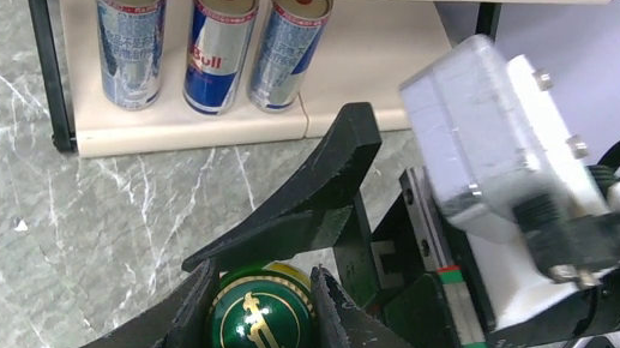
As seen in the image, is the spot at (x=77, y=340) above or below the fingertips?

below

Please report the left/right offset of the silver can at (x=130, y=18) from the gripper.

left: 113 millimeters

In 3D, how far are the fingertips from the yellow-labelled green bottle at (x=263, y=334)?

59 millimeters

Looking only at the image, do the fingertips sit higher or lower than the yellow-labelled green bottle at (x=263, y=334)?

higher

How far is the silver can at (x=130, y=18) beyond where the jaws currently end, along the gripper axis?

251 millimeters

